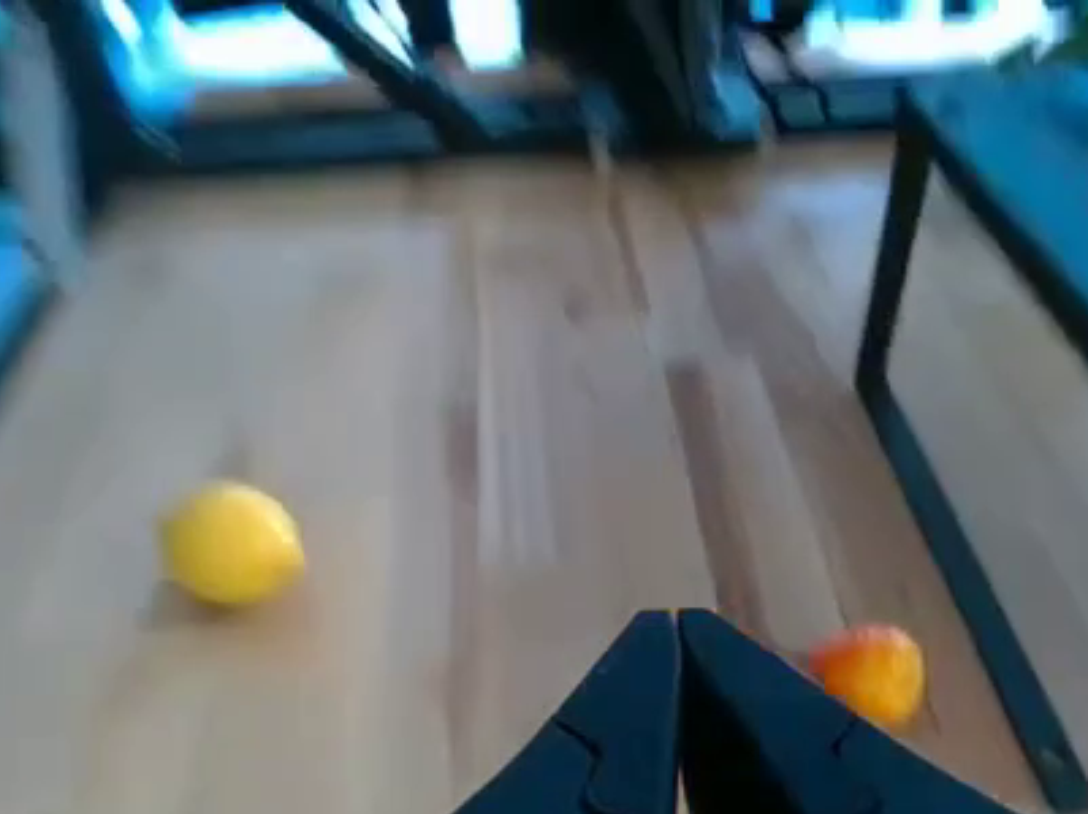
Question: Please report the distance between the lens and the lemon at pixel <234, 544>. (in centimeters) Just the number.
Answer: 30.8

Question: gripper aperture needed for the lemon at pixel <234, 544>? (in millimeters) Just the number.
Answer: 45

